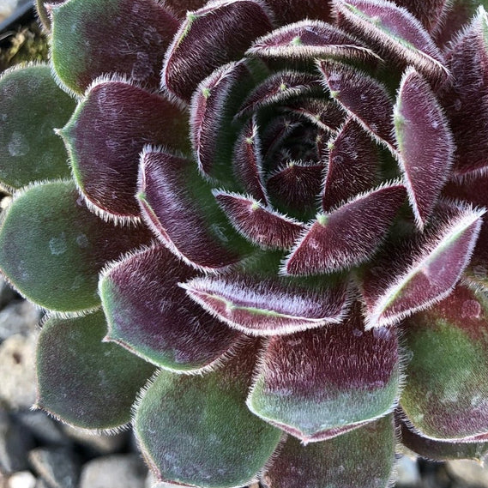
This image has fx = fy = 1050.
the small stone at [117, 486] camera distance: 246mm
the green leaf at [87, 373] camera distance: 193mm
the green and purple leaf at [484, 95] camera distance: 179mm
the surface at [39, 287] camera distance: 187mm
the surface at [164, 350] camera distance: 177mm
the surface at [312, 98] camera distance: 190mm
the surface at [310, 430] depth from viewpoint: 168mm
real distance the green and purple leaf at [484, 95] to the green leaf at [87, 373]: 88mm
